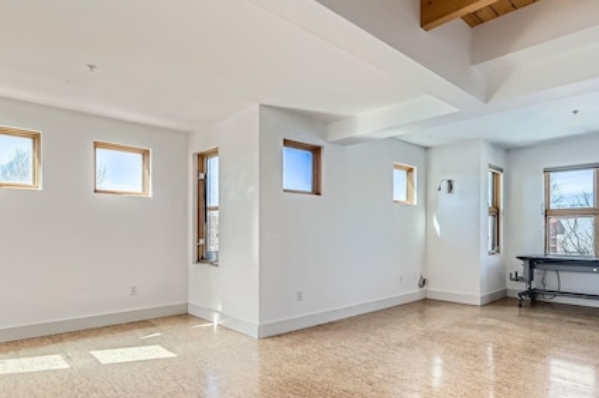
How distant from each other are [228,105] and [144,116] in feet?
4.07

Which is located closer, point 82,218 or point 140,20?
point 140,20

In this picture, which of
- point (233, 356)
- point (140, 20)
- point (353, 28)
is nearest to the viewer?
point (353, 28)

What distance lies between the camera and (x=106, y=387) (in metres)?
3.29

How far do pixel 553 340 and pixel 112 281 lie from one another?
5.26 metres

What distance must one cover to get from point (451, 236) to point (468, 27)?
403 centimetres

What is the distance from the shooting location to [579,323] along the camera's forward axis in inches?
182

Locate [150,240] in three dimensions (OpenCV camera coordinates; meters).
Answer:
(-1.96, 0.57, 5.73)

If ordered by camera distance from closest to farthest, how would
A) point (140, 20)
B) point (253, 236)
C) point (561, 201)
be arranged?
point (140, 20), point (253, 236), point (561, 201)

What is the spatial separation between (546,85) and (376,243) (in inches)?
134

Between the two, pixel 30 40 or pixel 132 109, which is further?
pixel 132 109

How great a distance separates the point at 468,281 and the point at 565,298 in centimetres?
156

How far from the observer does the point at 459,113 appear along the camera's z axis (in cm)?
383

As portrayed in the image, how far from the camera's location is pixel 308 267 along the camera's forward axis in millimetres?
5045

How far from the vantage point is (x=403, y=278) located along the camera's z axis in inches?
249

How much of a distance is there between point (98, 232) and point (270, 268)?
7.38ft

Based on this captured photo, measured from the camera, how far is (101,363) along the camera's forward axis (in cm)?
386

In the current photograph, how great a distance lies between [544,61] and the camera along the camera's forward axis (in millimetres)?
3051

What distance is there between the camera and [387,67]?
2787 mm

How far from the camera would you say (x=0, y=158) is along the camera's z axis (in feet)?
15.8

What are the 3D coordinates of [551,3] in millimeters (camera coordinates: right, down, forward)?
(1733, -1341, 2616)

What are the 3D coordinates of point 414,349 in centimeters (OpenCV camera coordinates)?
(118, 153, 393)

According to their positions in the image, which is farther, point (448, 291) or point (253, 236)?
point (448, 291)
